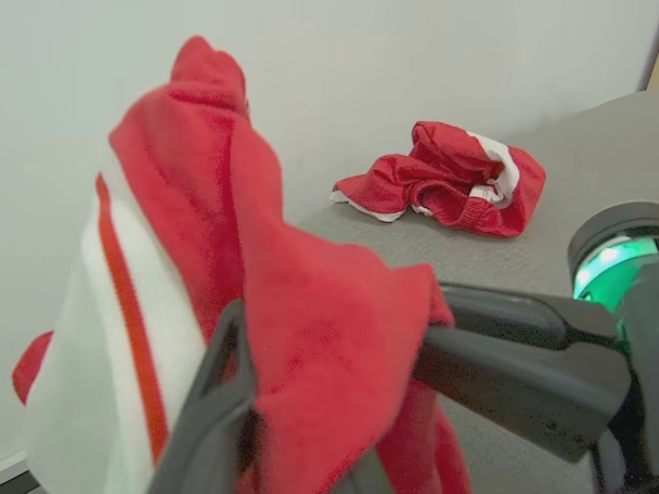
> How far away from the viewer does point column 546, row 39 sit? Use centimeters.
roughly 113 cm
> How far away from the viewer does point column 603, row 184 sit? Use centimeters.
roughly 72 cm
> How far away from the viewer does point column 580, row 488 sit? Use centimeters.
roughly 41 cm
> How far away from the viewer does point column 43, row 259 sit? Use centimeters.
roughly 55 cm
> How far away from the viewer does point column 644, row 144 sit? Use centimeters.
roughly 83 cm
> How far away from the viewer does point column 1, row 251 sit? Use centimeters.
roughly 51 cm
